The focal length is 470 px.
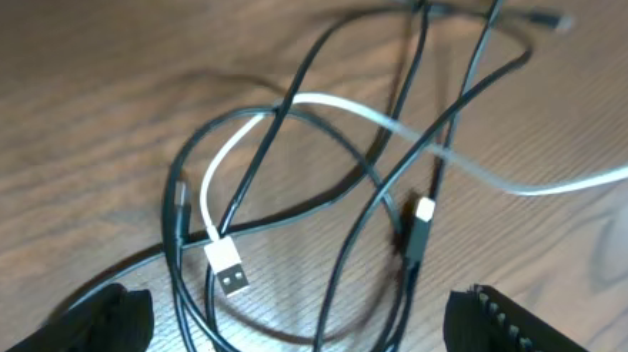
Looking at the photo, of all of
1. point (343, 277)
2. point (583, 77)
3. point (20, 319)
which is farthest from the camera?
point (583, 77)

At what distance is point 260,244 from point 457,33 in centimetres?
20.5

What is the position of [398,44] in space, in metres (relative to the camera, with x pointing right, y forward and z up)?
(0.058, 0.315, 0.090)

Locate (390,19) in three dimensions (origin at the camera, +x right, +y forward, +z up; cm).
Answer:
(5.2, 31.3, 10.8)

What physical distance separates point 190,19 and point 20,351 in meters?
0.23

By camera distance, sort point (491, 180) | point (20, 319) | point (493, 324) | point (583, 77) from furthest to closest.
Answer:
point (583, 77), point (491, 180), point (20, 319), point (493, 324)

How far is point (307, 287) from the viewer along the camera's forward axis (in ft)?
0.93

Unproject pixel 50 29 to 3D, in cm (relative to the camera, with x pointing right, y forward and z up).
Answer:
(-14.2, 24.0, 7.9)

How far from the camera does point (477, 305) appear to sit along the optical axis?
0.09 m

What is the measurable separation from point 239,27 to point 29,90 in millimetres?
120

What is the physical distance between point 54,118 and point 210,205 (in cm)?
9.5

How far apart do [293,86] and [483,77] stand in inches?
5.83

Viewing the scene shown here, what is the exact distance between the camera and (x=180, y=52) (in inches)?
10.36

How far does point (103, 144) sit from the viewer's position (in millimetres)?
247

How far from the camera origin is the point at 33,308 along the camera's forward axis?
233 millimetres

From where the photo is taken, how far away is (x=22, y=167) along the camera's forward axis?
23.3 centimetres

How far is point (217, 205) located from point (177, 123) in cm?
5.3

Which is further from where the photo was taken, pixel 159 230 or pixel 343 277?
pixel 343 277

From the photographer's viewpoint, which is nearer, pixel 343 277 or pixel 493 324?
pixel 493 324

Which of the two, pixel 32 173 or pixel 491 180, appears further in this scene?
pixel 491 180

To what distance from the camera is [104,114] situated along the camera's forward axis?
0.25 metres

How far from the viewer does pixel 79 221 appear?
0.24m

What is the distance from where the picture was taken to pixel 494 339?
0.282ft
